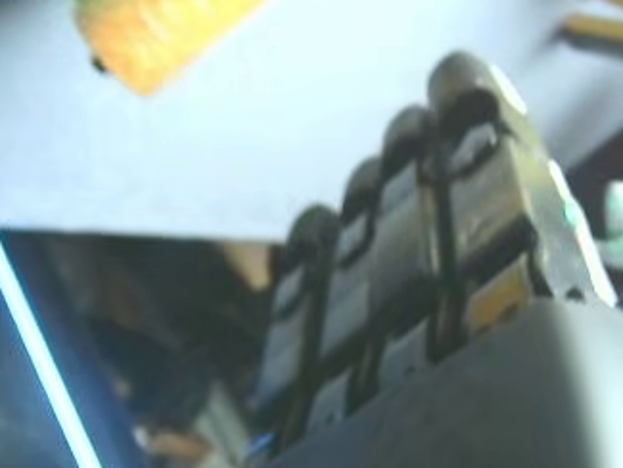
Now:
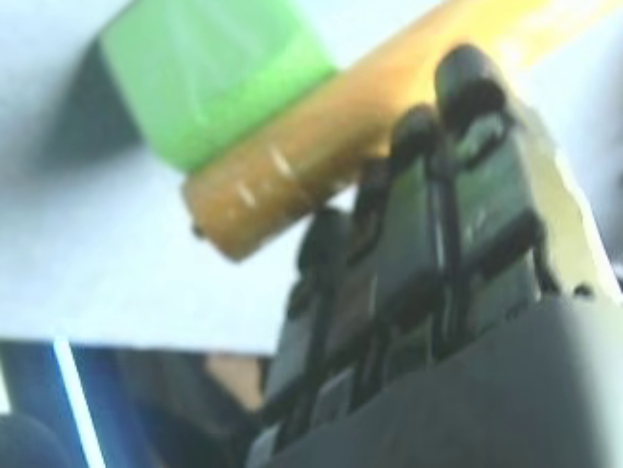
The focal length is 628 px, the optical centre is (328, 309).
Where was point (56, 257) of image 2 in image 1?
out of view
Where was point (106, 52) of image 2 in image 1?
out of view
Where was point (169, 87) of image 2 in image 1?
out of view
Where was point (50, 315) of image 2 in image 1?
out of view
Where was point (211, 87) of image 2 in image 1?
out of view
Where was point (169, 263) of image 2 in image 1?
[86, 133]
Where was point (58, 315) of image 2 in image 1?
out of view
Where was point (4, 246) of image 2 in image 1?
out of view
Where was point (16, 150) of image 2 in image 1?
out of view
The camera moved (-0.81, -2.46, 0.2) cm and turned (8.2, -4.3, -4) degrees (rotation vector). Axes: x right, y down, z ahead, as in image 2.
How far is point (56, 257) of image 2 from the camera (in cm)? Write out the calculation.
In image 1: out of view, so can't triangulate
Estimated depth ~ 28.5 cm
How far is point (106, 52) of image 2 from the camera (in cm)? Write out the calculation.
In image 1: out of view, so can't triangulate
Estimated depth ~ 20.3 cm
